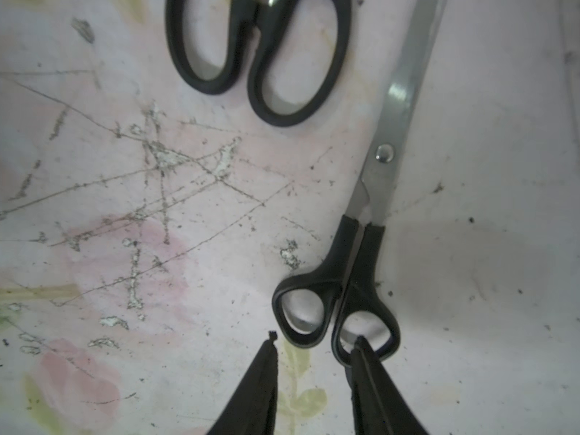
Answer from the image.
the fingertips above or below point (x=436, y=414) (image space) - above
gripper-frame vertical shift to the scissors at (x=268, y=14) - up by 10.6 centimeters
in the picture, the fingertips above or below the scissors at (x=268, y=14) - below
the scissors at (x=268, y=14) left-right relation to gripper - left
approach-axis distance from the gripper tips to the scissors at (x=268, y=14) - 3.2 centimeters
